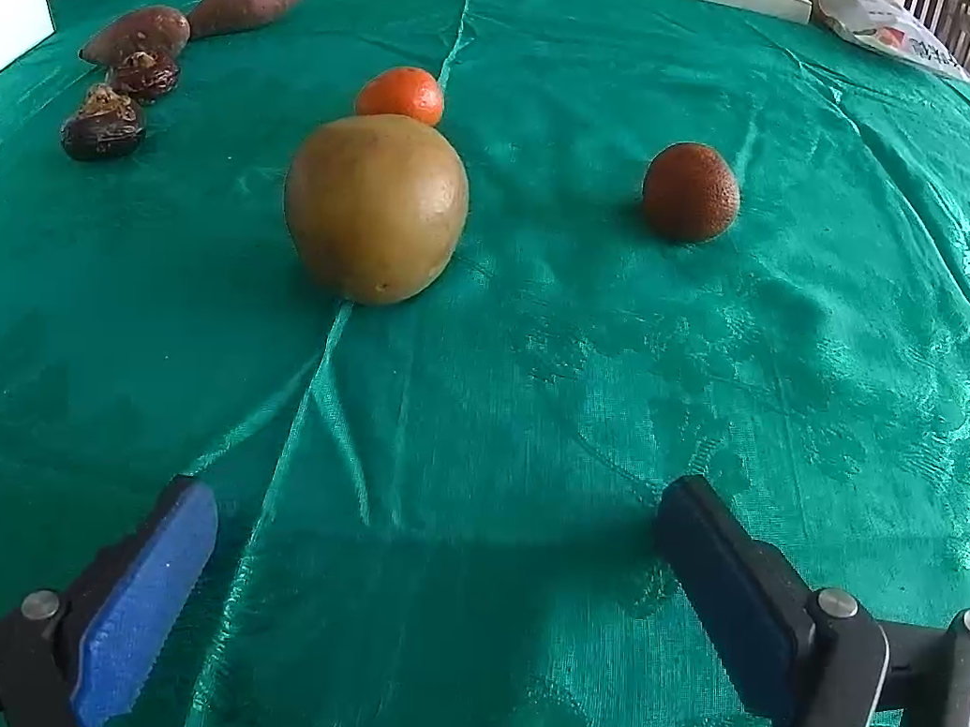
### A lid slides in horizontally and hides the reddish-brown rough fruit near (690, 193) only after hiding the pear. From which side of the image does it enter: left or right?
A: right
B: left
B

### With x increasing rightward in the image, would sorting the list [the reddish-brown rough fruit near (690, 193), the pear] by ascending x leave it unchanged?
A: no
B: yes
A

